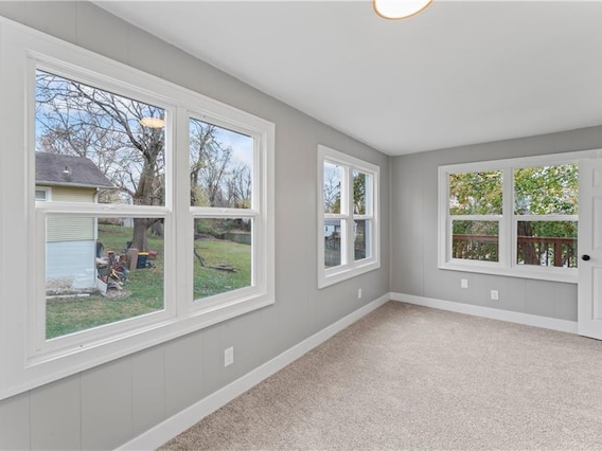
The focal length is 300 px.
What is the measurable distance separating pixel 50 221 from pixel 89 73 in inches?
29.0

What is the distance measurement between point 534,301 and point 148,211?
174 inches

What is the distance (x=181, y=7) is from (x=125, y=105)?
0.59 m

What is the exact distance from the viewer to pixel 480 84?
7.81 ft

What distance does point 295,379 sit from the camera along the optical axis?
2480 millimetres

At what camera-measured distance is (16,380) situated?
3.95ft

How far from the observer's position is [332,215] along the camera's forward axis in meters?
3.53

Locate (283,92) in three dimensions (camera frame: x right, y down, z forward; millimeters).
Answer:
(-148, -1095, 2499)

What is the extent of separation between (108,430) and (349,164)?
10.8 ft

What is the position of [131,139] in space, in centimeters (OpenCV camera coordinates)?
(-97, -49, 170)

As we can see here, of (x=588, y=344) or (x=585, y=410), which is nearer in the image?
(x=585, y=410)

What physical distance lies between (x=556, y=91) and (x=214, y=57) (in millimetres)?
2700

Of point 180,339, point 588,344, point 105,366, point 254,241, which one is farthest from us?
point 588,344

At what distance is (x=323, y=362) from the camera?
2779 millimetres

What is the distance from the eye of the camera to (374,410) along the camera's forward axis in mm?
2105

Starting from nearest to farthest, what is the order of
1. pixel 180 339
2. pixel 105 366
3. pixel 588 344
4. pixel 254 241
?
pixel 105 366
pixel 180 339
pixel 254 241
pixel 588 344

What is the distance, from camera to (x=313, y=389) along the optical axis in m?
2.34

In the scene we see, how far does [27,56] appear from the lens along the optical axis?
1.25 m

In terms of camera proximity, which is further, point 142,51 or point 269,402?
point 269,402

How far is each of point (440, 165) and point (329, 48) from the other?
319 centimetres

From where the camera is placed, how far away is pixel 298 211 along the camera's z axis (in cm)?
288

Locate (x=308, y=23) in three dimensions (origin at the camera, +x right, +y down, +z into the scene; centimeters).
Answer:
(4, -108, 163)

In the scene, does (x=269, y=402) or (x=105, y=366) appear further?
(x=269, y=402)
